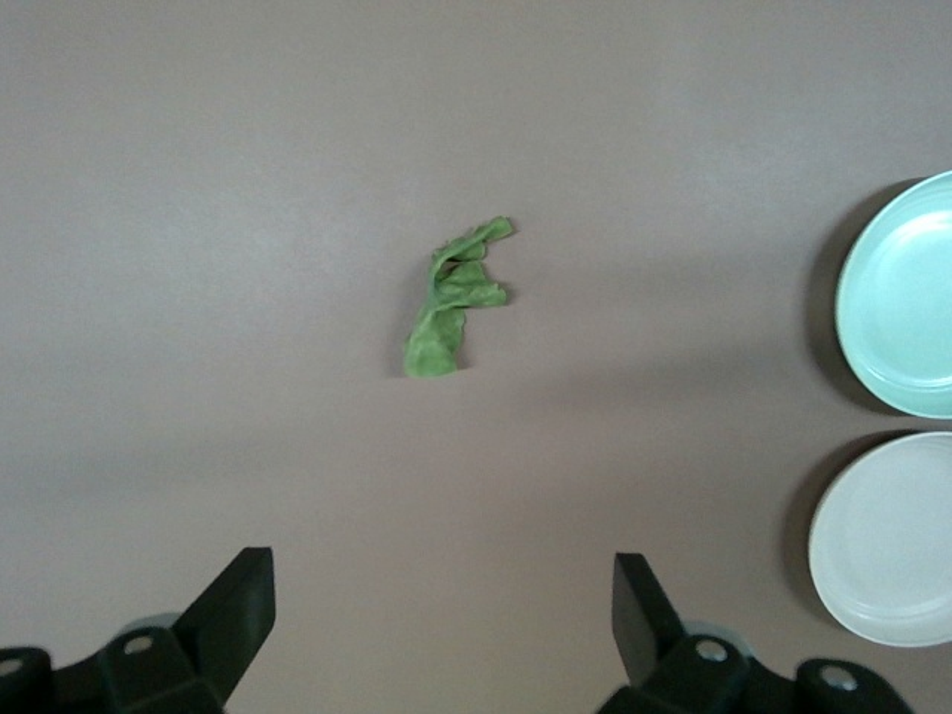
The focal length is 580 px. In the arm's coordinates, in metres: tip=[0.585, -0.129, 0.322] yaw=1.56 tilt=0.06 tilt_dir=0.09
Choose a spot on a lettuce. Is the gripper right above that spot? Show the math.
Lettuce: pixel (444, 323)
Going straight down, the gripper lands at: (466, 380)
Error right in the image ≈ -0.016 m
Error up in the image ≈ 0.051 m
Image right, in the arm's axes = (cos(yaw), sin(yaw)) = (cos(1.56), sin(1.56)) = (0.011, 1.000)
Image up, in the arm's axes = (-sin(yaw), cos(yaw)) = (-1.000, 0.011)
Move = error right * image right + error up * image up = -0.016 * (0.011, 1.000) + 0.051 * (-1.000, 0.011) = (-0.051, -0.015) m
New position = tip + move = (0.585, -0.129) + (-0.051, -0.015) = (0.534, -0.144) m
Length of the move = sqrt((-0.051)^2 + (-0.015)^2) = 0.053 m
Lined up (within 0.02 m)? 0.053 >= 0.02, so no
